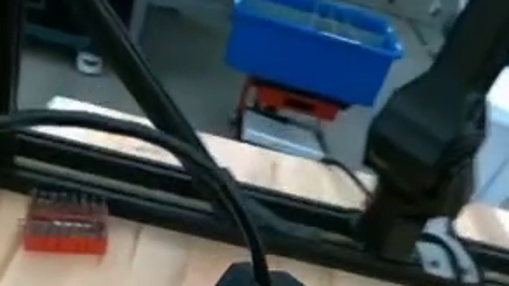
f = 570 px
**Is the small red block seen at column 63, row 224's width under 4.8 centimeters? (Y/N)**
N.

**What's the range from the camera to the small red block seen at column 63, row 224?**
Maybe 44.5 centimeters.

